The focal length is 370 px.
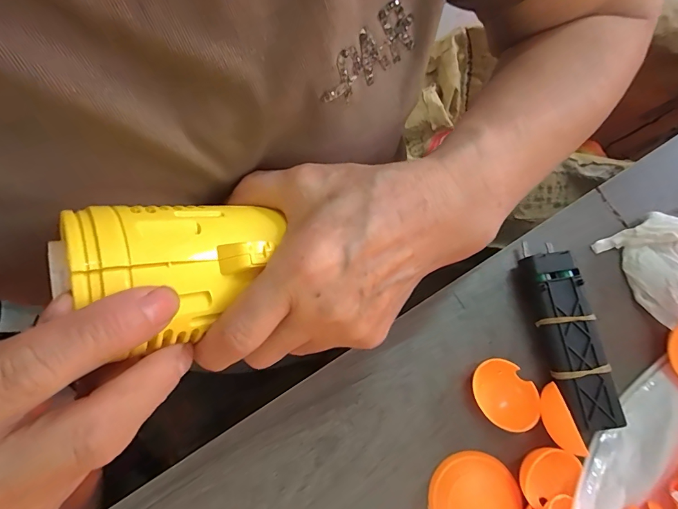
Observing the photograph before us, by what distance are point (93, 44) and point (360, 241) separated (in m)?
0.112

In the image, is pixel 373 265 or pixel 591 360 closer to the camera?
pixel 373 265

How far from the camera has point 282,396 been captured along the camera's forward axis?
0.830ft

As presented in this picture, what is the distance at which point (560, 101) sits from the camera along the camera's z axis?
0.192 m

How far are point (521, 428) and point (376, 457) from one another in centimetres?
9.1

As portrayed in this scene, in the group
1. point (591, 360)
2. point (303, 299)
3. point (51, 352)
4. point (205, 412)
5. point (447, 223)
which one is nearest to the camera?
point (51, 352)

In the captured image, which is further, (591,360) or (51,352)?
(591,360)

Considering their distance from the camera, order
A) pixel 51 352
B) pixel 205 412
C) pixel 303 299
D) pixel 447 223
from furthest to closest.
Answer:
pixel 205 412 → pixel 447 223 → pixel 303 299 → pixel 51 352

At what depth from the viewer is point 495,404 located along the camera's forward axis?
0.234m

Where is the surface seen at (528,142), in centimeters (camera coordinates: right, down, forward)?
(9.3, -5.5, 18.4)

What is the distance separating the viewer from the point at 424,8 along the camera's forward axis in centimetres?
16.4

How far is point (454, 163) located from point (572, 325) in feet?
0.478

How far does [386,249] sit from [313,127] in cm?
6.2

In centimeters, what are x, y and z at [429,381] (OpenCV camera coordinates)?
(6.1, 8.5, 25.0)

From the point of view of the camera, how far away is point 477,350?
0.252 meters

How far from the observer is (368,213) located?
0.150 meters

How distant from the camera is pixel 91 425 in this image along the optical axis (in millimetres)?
104

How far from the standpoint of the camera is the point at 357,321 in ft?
0.493

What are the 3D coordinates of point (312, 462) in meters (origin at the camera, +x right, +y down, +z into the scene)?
(-0.017, 0.132, 0.238)

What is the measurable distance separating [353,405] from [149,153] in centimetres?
19.3

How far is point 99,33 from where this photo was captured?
123 millimetres

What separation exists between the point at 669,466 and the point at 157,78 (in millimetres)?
337

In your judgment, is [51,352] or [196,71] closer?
[51,352]
